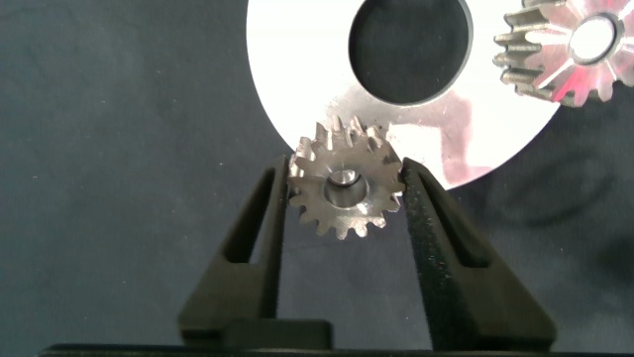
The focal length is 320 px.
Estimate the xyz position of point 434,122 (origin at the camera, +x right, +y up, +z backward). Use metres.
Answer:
(0.053, 0.025, -0.146)

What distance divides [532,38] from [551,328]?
0.088m

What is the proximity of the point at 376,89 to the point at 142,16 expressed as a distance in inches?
4.48

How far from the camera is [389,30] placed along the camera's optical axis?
13.8 cm

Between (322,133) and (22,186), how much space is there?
0.633ft

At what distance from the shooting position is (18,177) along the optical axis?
18.7cm

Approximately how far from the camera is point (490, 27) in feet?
0.430

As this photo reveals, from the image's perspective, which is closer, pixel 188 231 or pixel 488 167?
pixel 488 167

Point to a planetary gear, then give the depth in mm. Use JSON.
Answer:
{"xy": [345, 186], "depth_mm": 126}

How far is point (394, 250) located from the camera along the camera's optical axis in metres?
0.181

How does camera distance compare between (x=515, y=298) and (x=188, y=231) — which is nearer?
(x=515, y=298)

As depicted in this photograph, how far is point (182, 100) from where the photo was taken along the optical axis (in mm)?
160

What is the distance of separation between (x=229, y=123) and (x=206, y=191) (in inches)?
1.66

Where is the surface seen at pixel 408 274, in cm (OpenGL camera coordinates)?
(5.3, -5.6, -18.6)

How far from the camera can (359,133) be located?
111 mm

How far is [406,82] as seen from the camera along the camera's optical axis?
0.477ft

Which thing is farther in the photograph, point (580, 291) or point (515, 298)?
point (580, 291)

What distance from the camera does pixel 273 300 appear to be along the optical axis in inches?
3.05

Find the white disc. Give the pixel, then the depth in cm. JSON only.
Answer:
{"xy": [297, 59], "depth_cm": 14.1}
